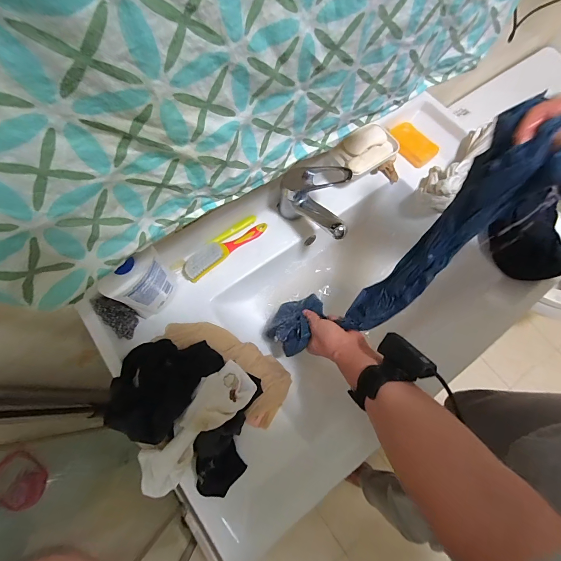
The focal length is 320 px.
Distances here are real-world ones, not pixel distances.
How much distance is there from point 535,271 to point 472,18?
45.1 cm

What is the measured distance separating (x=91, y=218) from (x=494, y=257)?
65.6 cm

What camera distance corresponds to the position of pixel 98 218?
22.0 cm

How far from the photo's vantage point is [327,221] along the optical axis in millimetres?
539

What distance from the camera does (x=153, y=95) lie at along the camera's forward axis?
0.565 feet

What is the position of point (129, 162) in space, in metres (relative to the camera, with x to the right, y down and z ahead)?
(-0.097, -0.076, 0.204)

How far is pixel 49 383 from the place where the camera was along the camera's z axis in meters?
0.71

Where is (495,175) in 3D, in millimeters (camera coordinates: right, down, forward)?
(241, -117, 355)

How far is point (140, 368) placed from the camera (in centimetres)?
46.0

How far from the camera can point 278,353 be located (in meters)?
0.61

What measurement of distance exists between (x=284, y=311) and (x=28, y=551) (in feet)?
3.52

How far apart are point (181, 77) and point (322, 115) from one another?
0.14 metres

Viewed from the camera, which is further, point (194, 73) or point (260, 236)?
point (260, 236)

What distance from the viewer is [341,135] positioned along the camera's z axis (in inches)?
12.41

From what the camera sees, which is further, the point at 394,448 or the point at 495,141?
the point at 495,141

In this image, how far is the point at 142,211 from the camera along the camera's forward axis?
0.24 m

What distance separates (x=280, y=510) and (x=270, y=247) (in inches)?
16.53

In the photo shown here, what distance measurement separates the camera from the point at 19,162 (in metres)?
0.17

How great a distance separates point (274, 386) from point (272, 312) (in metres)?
0.18

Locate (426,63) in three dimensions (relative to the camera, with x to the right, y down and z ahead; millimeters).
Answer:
(140, -207, 303)

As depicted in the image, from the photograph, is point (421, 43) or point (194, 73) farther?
point (421, 43)

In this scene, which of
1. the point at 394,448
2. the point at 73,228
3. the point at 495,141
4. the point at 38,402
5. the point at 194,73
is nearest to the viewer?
the point at 194,73

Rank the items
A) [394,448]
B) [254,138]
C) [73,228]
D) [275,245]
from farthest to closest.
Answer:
[275,245] > [394,448] > [254,138] > [73,228]
